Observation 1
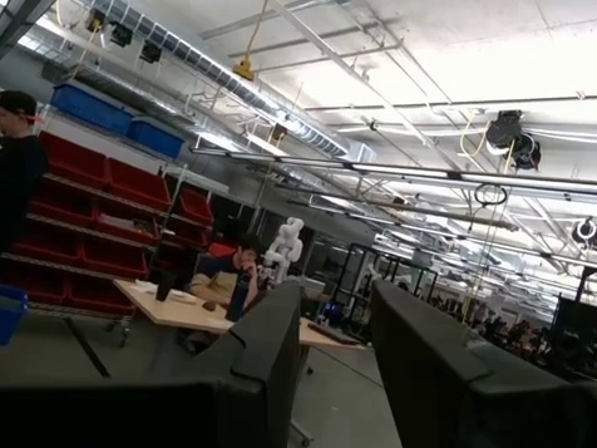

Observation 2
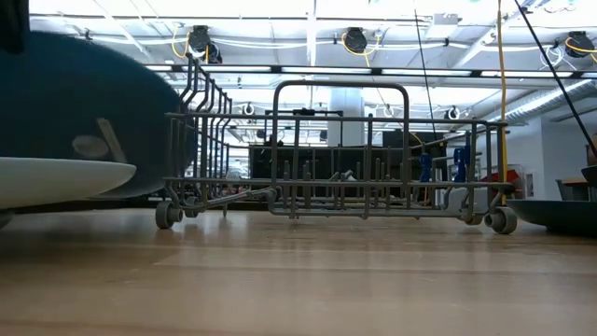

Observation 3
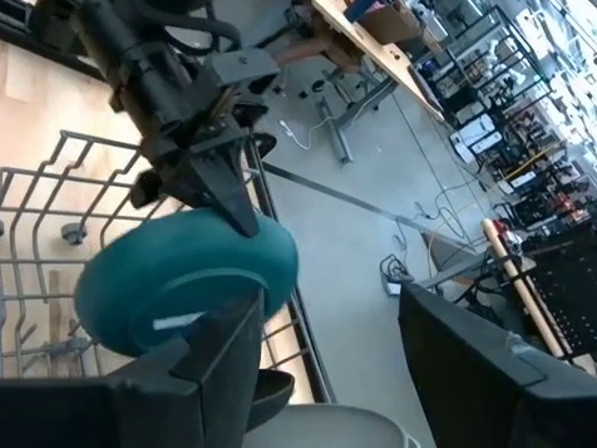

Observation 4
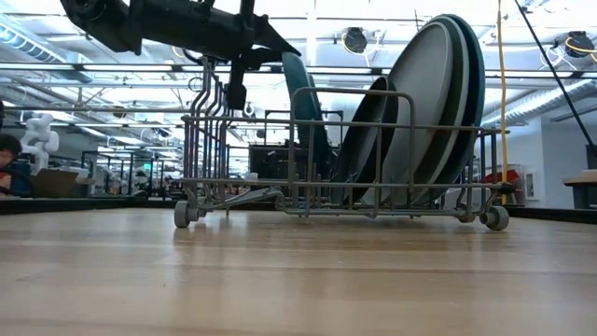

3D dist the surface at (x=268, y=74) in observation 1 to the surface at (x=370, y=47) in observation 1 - 1.36 meters.
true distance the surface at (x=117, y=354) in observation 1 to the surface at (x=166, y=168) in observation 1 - 1.64 meters.
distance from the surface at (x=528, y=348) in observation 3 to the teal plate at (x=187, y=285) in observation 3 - 0.26 meters.
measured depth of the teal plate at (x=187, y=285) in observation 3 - 0.30 meters.
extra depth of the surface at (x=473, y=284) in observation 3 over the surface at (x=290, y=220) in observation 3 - 0.36 meters.
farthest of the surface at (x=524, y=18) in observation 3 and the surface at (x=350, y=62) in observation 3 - The surface at (x=524, y=18) in observation 3.
